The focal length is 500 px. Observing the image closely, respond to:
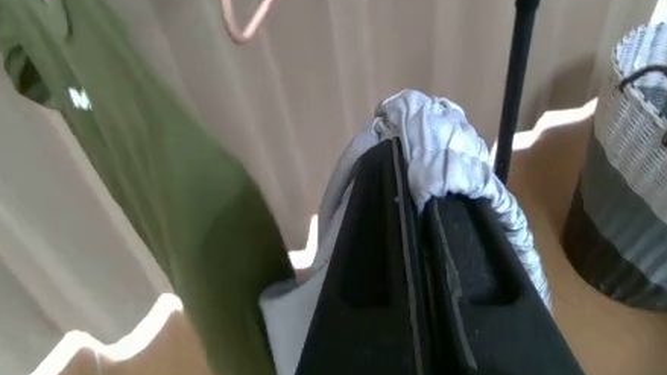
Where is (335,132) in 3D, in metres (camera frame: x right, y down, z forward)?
(0.005, -0.106, 0.955)

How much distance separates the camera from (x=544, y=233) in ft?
3.697

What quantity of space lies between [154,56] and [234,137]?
0.199 meters

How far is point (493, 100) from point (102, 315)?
3.074 feet

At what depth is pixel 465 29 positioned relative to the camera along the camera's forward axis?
36.58 inches

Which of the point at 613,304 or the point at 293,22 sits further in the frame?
the point at 613,304

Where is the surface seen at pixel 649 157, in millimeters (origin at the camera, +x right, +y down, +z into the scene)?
(506, -49, 741)

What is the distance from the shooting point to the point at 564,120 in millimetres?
1307

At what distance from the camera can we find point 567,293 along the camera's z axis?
3.350 feet

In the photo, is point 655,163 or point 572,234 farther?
point 572,234

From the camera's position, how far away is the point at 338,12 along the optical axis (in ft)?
2.579

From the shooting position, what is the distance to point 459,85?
102.1 centimetres

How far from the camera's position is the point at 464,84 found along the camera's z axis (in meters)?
1.025

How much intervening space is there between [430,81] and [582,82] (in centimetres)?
51.5

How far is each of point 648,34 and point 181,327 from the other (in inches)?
44.59

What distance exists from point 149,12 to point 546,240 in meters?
0.947

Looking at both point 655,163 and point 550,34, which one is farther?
point 550,34

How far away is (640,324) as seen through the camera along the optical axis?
960 millimetres

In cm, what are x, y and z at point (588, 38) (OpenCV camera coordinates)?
(61.1, -35.7, 111.6)

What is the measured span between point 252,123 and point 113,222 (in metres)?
0.285

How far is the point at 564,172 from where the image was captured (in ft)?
4.106
